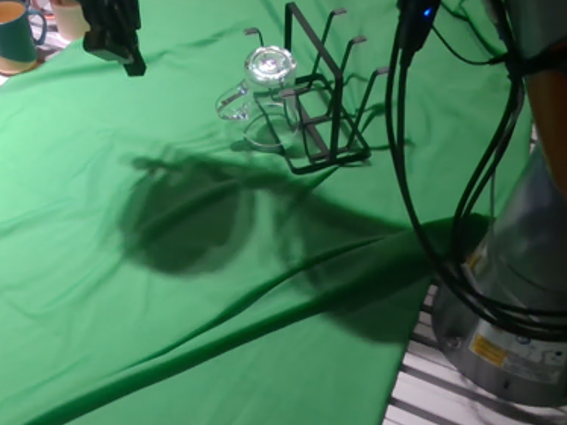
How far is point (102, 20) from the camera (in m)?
0.749
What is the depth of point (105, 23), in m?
0.756
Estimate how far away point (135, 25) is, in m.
0.824
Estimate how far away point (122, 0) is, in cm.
77.9
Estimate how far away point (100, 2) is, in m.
0.743
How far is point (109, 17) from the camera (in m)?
0.761
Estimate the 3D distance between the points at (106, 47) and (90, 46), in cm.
1.8
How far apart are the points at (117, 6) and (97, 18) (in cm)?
3.1
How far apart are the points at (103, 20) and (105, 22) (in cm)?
0.4
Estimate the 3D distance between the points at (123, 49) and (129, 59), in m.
0.026
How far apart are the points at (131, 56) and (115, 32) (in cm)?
3.8
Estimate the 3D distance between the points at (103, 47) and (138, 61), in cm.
8.3
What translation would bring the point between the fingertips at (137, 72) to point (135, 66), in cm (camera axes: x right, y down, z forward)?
0.1, -0.3, -2.1
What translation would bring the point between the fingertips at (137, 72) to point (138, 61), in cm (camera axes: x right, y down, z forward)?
0.4, -0.8, -2.1
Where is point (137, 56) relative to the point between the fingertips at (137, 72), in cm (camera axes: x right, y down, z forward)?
0.3, -1.3, -2.5
